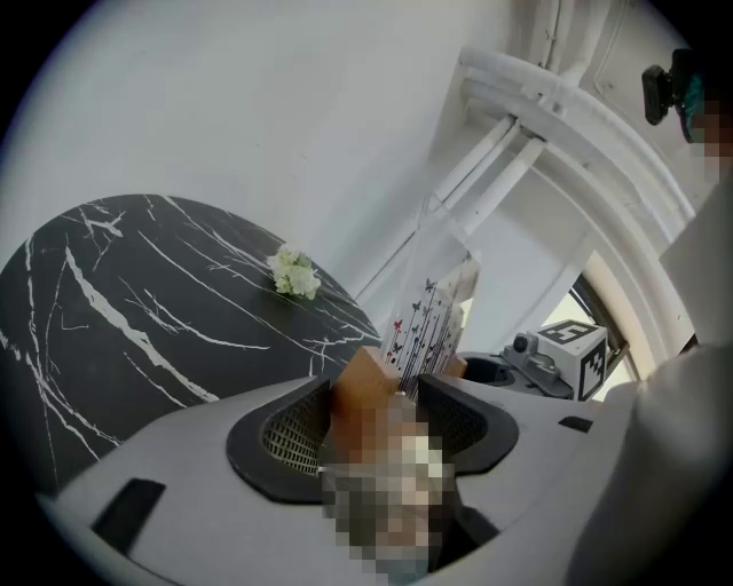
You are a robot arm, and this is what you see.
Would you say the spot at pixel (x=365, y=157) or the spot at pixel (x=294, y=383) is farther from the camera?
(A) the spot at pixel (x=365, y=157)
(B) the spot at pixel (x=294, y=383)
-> A
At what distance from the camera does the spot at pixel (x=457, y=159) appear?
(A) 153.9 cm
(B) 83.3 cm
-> B
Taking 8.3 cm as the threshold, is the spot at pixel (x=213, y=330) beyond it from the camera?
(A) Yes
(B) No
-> A
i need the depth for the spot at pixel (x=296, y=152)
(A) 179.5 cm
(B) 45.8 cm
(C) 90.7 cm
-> B
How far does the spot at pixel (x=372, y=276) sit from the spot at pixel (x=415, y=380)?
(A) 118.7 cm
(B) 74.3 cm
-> B
